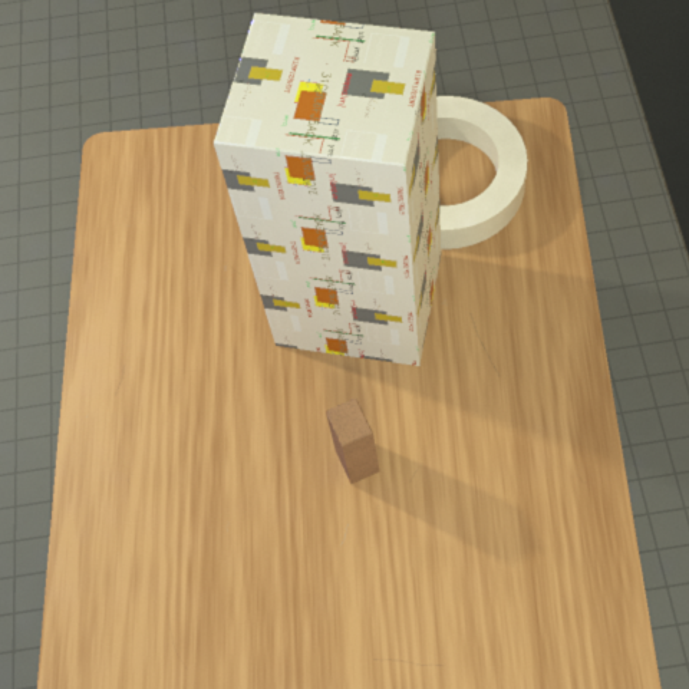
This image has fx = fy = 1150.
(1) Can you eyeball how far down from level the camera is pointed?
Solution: 62°
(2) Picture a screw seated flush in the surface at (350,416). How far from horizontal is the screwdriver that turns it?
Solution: 90°
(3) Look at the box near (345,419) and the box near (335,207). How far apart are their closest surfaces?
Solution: 6 centimeters
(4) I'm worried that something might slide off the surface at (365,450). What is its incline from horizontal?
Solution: 90°
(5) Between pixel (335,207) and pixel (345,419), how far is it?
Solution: 13 centimeters
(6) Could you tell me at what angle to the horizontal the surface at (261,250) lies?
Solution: 90°
